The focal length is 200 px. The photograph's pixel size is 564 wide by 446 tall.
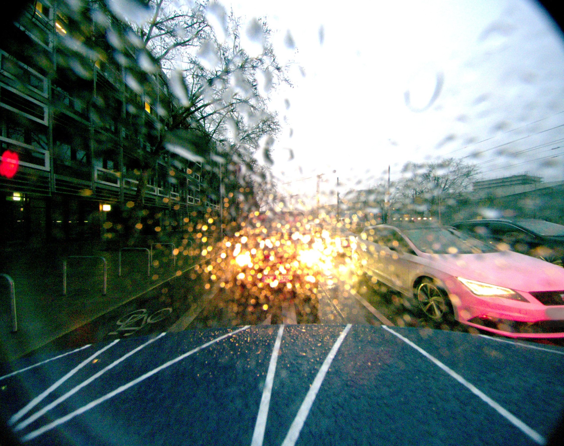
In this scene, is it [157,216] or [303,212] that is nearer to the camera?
[157,216]

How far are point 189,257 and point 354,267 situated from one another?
821 centimetres

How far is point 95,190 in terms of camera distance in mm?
13988

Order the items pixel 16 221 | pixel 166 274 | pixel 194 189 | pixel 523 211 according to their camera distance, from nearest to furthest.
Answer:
pixel 166 274, pixel 16 221, pixel 194 189, pixel 523 211

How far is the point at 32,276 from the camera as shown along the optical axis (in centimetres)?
619

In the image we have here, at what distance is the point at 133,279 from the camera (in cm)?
604

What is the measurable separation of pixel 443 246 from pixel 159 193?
24.4 meters

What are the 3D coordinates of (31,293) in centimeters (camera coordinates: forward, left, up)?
(477, 605, -165)

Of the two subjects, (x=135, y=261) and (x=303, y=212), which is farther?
(x=303, y=212)

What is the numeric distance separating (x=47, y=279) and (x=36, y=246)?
34.2 ft

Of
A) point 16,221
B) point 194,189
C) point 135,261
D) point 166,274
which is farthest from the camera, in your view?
point 194,189

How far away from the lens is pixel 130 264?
8228mm

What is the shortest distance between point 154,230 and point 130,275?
1962 cm

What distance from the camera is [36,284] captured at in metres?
5.54

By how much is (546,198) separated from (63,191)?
5708cm

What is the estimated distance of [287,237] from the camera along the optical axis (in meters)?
5.24

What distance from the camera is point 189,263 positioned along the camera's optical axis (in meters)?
8.55

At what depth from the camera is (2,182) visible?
9.89m

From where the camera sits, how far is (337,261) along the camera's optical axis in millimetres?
9601

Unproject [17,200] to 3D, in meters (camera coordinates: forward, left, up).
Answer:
(13.05, 17.52, 1.65)

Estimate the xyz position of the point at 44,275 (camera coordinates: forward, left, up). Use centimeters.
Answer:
(631, 759, -161)

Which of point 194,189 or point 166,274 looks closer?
point 166,274

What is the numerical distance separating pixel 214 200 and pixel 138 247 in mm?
30928
